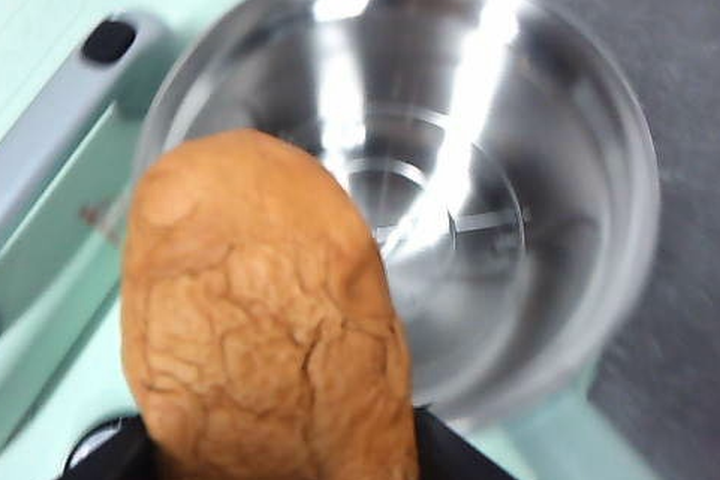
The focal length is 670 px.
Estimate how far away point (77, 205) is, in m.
0.261
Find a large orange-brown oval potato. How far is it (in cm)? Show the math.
Position in the image: (267, 356)
Edges: (147, 422), (405, 350)
Apparent size = √((405 − 147)² + (422 − 350)²) = 268 px
Physical size ≈ 4.4 cm
Depth = focal length × physical size / apparent size = 670 × 4.4 / 268 = 11.0 cm
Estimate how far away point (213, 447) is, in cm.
10.5
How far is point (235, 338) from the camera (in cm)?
10.4
